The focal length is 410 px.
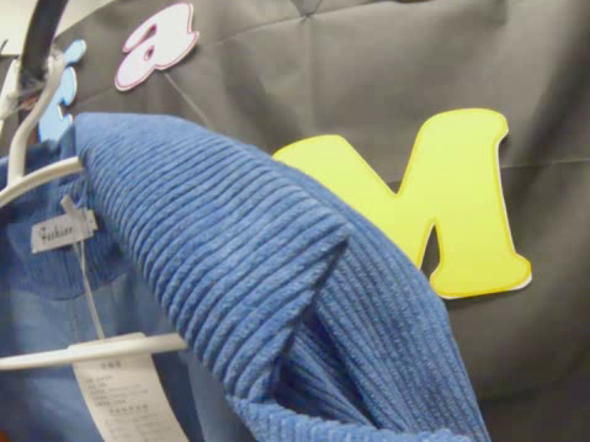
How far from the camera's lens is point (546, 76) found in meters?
0.488

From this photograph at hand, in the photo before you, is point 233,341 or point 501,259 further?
point 501,259

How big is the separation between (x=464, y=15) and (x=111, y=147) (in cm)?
64.2

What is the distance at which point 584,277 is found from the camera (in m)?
0.443

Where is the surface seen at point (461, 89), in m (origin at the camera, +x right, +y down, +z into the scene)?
(0.226, -0.235, 0.527)

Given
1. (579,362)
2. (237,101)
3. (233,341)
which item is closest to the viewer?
(233,341)

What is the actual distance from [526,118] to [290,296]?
1.806 ft

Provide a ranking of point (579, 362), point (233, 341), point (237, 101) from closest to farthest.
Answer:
1. point (233, 341)
2. point (579, 362)
3. point (237, 101)

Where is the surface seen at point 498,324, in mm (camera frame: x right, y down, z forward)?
(282, 160, 481)

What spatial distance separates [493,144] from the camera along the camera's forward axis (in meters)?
0.490

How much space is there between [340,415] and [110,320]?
5.08 inches

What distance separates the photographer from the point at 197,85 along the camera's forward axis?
67.0 centimetres

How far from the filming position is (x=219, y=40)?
67.2cm

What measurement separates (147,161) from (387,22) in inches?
24.20

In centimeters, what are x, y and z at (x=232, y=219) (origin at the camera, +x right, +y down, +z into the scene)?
(-1.6, -0.1, 9.9)

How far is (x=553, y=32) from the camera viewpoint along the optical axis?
19.40 inches

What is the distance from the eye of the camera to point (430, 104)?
53.7 centimetres

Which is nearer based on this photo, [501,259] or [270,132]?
[501,259]

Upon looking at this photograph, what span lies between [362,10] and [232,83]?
0.258 m

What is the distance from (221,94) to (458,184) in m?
0.429

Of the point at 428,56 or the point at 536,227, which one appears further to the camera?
the point at 428,56

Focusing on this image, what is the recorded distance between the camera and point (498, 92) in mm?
508

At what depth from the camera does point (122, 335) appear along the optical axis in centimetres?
16.9
